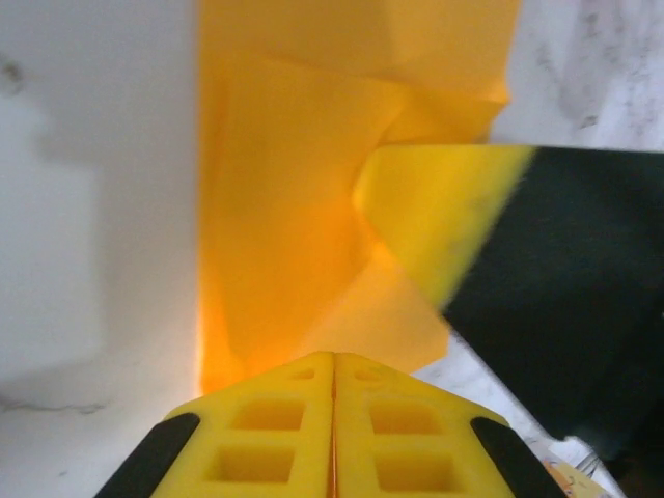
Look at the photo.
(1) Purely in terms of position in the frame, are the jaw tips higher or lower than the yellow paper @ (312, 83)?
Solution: Lower.
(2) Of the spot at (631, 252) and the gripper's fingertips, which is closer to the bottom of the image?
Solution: The gripper's fingertips.
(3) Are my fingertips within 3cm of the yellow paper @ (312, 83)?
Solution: No.
